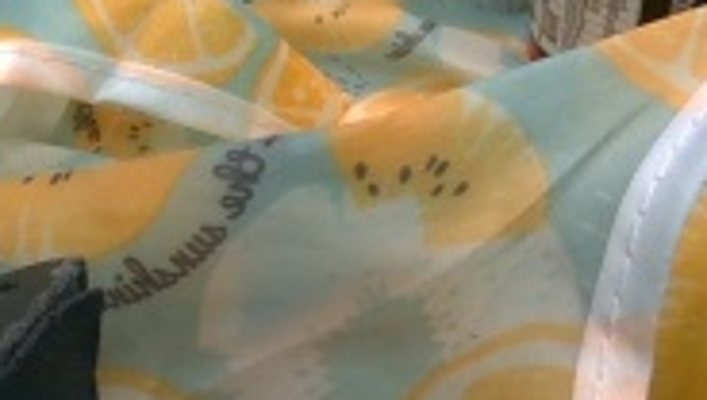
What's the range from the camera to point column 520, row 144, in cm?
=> The camera is 9.9cm from point column 520, row 144.
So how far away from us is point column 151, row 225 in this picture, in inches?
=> Looks like 3.9in.
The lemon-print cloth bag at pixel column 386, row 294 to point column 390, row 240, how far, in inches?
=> About 0.3in apart.
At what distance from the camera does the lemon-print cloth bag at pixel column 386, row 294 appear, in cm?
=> Estimated at 10.0cm.
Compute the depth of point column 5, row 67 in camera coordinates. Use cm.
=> Looks like 12.3cm.
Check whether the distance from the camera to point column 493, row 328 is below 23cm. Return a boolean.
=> True
